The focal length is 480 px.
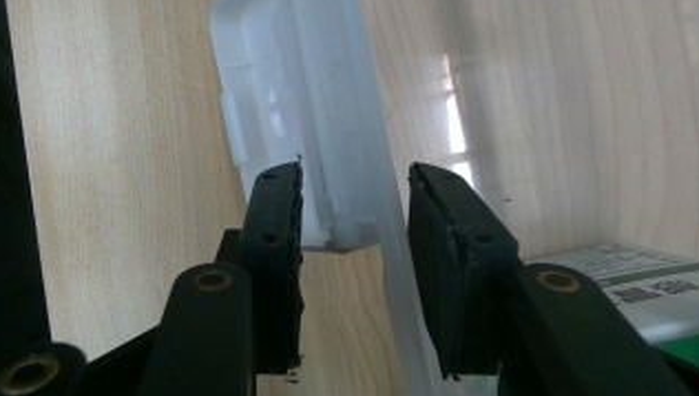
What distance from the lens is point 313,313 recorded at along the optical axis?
180 millimetres

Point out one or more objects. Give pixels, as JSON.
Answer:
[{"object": "white latch", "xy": [288, 82]}]

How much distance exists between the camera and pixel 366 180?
8.6cm

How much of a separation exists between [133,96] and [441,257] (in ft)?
0.474

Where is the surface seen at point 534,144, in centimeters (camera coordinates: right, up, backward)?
(6.7, 2.0, -17.9)

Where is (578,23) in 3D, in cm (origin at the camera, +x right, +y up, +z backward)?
(8.3, 6.4, -17.7)

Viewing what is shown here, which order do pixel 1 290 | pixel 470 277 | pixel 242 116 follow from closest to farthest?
pixel 470 277 → pixel 242 116 → pixel 1 290

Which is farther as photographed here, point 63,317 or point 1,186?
point 1,186

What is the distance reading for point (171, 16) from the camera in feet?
0.571

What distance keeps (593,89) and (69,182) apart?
0.198m

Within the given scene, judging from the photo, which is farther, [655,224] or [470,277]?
[655,224]

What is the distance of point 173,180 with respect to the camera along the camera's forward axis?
177 millimetres

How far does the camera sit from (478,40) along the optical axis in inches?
6.97

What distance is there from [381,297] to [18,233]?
6.84 inches

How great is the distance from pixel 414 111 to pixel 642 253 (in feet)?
0.287

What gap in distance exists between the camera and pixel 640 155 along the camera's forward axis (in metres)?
0.180

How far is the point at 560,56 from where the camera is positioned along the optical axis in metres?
0.178

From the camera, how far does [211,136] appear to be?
177 millimetres
